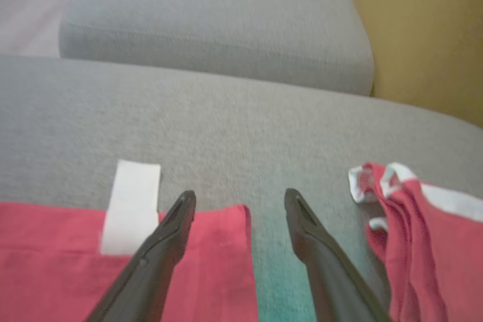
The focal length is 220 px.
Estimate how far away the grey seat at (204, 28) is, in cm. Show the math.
Real size ≈ 50.6 cm
Opposite edges: (66, 11), (371, 49)
Apparent size = √((371 − 66)² + (49 − 11)²) = 307 px
Depth = focal length × real size ÷ apparent size = 220 × 50.6 ÷ 307 = 36.3 cm
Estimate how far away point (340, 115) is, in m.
0.221
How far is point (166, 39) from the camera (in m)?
0.327
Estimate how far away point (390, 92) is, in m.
0.379
